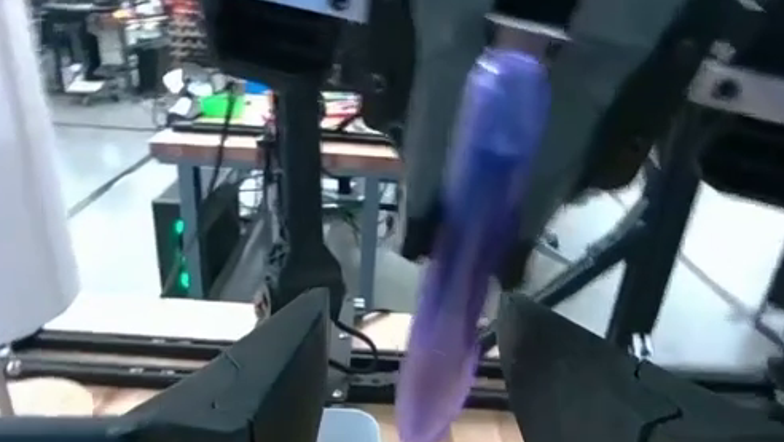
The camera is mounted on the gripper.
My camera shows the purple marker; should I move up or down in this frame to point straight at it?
Up
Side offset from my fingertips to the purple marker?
12 millimeters to the right
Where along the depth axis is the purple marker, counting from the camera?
Approximately 88 millimeters
